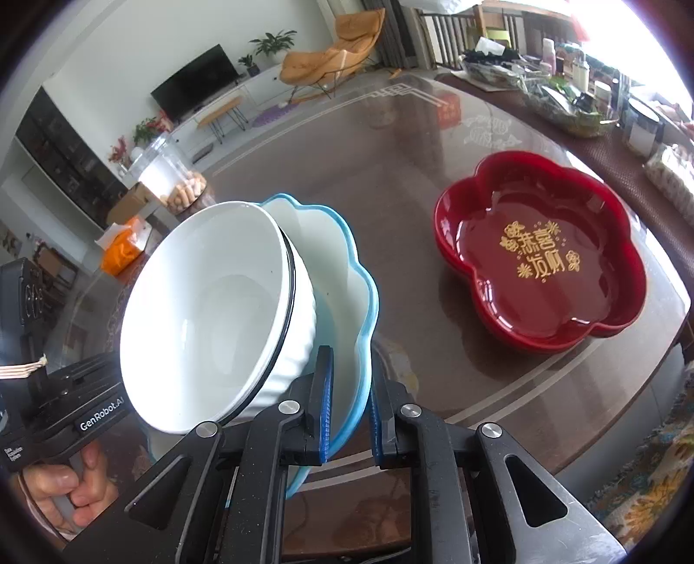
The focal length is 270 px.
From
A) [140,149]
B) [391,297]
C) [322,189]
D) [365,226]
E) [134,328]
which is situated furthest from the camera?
[140,149]

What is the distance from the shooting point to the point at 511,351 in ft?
0.548

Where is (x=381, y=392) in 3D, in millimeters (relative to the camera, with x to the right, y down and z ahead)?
(13, 36, 87)

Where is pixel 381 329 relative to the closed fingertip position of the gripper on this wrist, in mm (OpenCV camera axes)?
(30, -2, 84)

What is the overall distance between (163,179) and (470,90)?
77.0cm

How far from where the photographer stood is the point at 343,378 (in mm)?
108

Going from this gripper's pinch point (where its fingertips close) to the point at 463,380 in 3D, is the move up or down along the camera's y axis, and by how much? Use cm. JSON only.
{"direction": "down", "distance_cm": 3.1}

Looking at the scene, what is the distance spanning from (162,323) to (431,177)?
298 millimetres

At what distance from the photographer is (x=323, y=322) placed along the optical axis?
5.06 inches

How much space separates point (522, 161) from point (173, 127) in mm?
3127

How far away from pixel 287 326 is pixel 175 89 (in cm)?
311.4

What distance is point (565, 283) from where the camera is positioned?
152mm

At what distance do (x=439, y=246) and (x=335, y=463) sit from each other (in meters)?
0.176

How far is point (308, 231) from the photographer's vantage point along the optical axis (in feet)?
0.487

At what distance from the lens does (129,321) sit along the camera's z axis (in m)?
0.118

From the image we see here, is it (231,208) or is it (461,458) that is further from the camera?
(231,208)

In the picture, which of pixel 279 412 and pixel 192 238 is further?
pixel 192 238

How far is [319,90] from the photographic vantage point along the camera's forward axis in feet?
5.860

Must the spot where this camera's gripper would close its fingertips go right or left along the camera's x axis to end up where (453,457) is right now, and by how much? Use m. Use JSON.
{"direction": "right", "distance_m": 0.027}

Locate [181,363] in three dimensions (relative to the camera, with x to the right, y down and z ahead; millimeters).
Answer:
(-97, 46, 135)

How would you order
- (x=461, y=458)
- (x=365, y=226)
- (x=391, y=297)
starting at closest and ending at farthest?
(x=461, y=458)
(x=391, y=297)
(x=365, y=226)

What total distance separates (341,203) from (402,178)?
7.9 centimetres

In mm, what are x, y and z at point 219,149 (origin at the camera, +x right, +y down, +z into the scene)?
(-1134, -1264, 2048)

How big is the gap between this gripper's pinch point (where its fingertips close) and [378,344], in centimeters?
8.4

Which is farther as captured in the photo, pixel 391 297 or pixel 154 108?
pixel 154 108

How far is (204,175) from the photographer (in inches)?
20.88

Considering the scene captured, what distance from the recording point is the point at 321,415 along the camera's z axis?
75 mm
